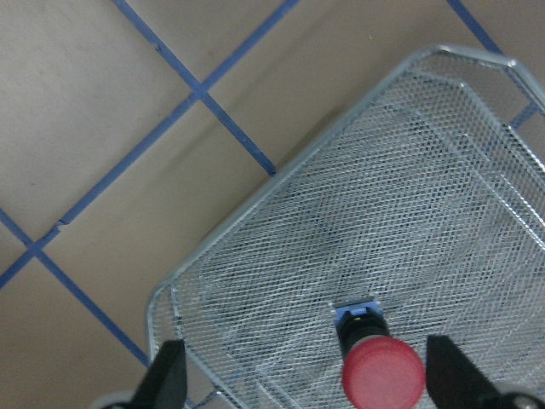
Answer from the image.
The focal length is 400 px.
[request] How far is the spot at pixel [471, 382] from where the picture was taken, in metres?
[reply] 0.113
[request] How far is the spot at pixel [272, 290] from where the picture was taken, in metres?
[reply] 0.403
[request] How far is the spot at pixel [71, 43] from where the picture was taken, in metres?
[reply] 0.388
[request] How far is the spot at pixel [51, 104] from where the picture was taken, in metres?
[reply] 0.395
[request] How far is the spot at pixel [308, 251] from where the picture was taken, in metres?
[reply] 0.399
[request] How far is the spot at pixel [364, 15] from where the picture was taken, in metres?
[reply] 0.380
